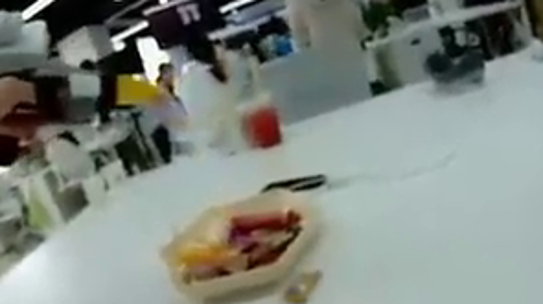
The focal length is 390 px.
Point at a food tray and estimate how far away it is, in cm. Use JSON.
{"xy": [205, 227], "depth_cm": 55.4}
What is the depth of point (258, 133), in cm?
95.5
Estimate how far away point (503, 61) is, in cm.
86.0
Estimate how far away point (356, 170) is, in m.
0.610
